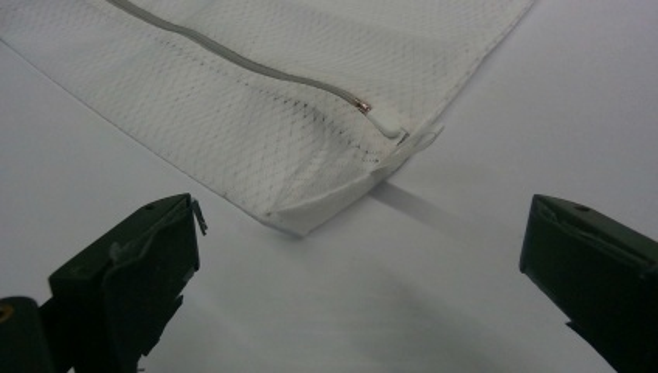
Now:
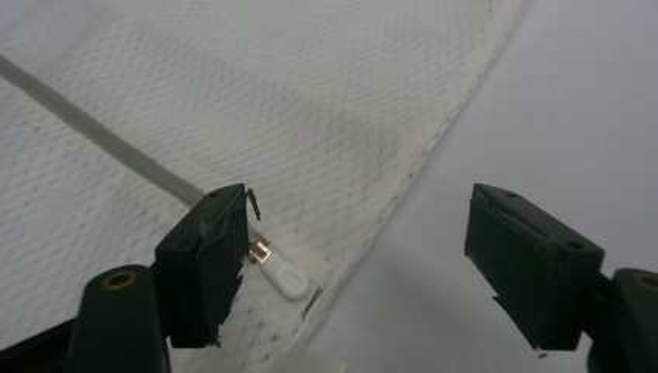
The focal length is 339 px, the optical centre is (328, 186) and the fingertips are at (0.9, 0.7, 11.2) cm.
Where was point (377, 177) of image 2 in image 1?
[443, 74]
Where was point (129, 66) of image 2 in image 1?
[250, 16]
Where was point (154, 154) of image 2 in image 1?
[275, 66]
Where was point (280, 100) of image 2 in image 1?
[365, 33]
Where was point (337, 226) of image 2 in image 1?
[416, 99]
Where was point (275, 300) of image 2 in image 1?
[378, 133]
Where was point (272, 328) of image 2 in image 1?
[377, 148]
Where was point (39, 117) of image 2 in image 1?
[189, 47]
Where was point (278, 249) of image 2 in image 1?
[376, 108]
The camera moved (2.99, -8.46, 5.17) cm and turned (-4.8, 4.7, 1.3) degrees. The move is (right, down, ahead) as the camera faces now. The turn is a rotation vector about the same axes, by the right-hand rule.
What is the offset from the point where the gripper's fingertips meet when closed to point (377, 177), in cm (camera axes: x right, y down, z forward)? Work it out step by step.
In image 1: (443, 74)
Lens distortion: small
Corrected for the turn = (443, 74) rotated by (4.8, -4.7, -1.3) degrees = (413, 42)
Disparity in y = 42 − 177 = -135 px
Pixels from centre = 42 − 186 = -144 px
Depth = (focal length × move down − pixels from centre × move ahead) ÷ disparity = (339 × (-8.46) − (-144) × 5.17) ÷ (-135) = (-2867.94 − (-744.48)) ÷ (-135) = -2123.46 ÷ (-135) = 15.7 cm
Right of the camera = (x − centre x) × depth ÷ focal length = (377 − 328) × 15.7 ÷ 339 = 2.3 cm
Down from the camera = (y − centre y) × depth ÷ focal length = (177 − 186) × 15.7 ÷ 339 = -0.4 cm
Offset = (right, down, depth) − fingertips = (2.3, -0.4, 15.7) − (0.9, 0.7, 11.2) = (1.4, -1.1, 4.5) cm
If I closed now, would that point be between the fingertips? no
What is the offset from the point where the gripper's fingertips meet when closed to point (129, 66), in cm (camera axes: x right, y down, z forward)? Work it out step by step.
In image 1: (250, 16)
Lens distortion: small
Corrected for the turn = (250, 16) rotated by (4.8, -4.7, -1.3) degrees = (211, -24)
Disparity in y = -24 − 66 = -90 px
Pixels from centre = -24 − 186 = -210 px
Depth = (focal length × move down − pixels from centre × move ahead) ÷ disparity = (339 × (-8.46) − (-210) × 5.17) ÷ (-90) = (-2867.94 − (-1085.7)) ÷ (-90) = -1782.24 ÷ (-90) = 19.8 cm
Right of the camera ≈ -11.8 cm
Down from the camera ≈ -7.1 cm
Offset = (right, down, depth) − fingertips = (-11.8, -7.1, 19.8) − (0.9, 0.7, 11.2) = (-12.7, -7.8, 8.6) cm
If I closed now, would that point be between the fingertips? no
